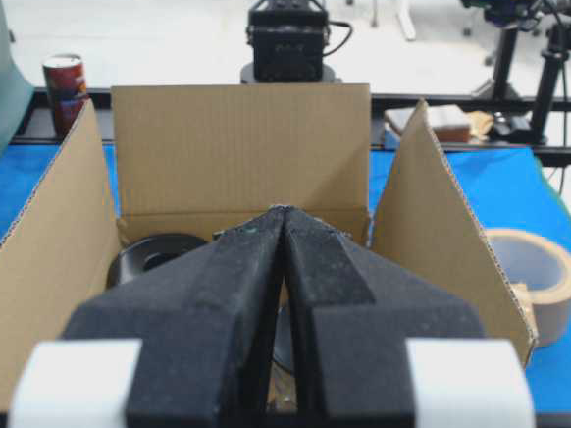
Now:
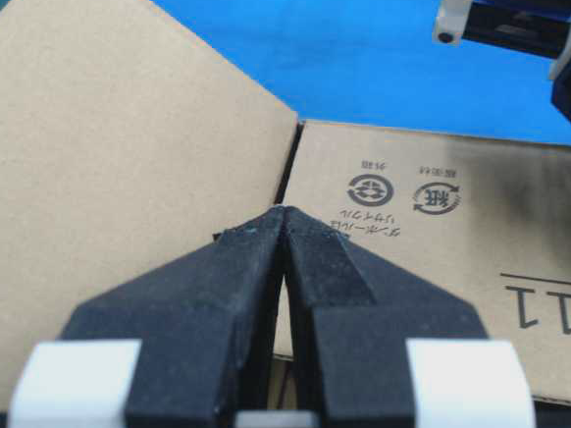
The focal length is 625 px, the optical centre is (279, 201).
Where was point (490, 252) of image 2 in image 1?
hidden
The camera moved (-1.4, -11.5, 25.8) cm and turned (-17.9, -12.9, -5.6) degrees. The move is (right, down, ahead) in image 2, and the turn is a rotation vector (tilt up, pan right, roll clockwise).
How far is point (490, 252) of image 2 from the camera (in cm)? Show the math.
Same point in image 1: hidden, so can't triangulate
Depth: about 18.0 cm
